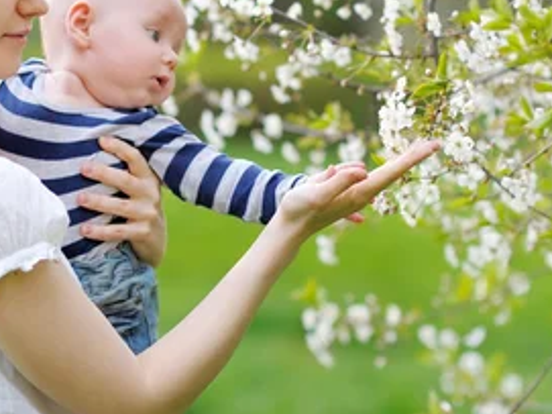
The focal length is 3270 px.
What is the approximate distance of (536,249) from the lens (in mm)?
8000

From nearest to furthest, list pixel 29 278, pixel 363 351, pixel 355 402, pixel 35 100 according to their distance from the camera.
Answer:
pixel 29 278 → pixel 35 100 → pixel 355 402 → pixel 363 351

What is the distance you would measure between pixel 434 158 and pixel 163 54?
26.8 inches

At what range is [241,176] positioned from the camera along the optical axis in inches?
185

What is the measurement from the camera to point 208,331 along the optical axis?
14.2 ft

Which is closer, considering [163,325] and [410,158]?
[410,158]

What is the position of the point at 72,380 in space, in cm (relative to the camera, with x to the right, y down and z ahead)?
(-26, 22, 418)

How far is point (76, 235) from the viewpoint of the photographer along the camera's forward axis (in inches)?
187

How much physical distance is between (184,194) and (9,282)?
29.2 inches

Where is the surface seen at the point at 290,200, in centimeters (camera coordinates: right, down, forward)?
(2, -1, 437)

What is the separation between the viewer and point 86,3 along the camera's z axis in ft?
16.5

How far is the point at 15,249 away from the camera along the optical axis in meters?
4.09

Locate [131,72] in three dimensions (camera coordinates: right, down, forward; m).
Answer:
(-0.22, -0.20, 4.92)

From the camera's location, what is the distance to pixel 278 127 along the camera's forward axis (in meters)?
7.94

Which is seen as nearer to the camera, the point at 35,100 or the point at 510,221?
the point at 35,100

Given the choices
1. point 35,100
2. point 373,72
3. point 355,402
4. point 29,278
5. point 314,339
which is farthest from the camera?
point 355,402

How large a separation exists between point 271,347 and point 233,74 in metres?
19.1

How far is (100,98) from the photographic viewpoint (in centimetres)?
496

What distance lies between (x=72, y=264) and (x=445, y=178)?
3109mm

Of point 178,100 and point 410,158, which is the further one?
point 178,100

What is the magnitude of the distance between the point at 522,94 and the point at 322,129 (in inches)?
19.9

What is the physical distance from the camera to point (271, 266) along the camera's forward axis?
438cm

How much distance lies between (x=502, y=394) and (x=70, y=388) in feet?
14.6
